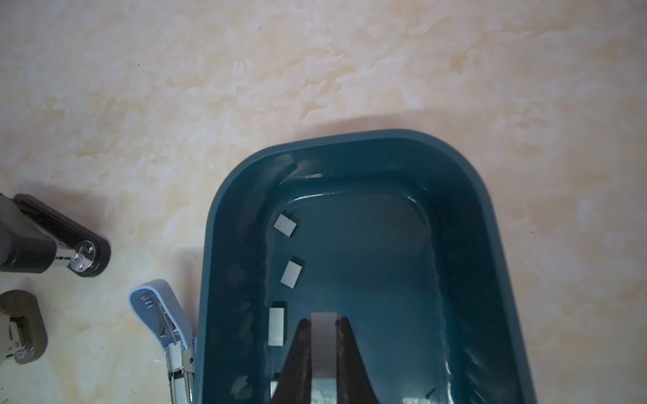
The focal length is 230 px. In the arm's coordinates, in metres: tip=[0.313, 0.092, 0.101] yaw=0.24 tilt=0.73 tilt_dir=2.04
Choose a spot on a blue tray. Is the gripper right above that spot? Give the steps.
Blue tray: pixel (396, 243)
Spot straight below the gripper: (319, 331)
Gap right in the picture ≈ 0.044 m
Gap up in the picture ≈ 0.040 m
Picture right, in the arm's axes = (cos(yaw), sin(yaw)) = (cos(0.24), sin(0.24)) = (0.971, 0.238)
Picture up, in the arm's axes = (-sin(yaw), cos(yaw)) = (-0.238, 0.971)
Move = gap right · picture right + gap up · picture up = 0.044 · (0.971, 0.238) + 0.040 · (-0.238, 0.971) = (0.033, 0.049) m
Target = tip + move = (0.313, 0.092) + (0.033, 0.049) = (0.346, 0.141) m
Distance to move = √(0.033² + 0.049²) = 0.059 m
Lined up (within 0.02 m)? 0.059 ≥ 0.02, so no
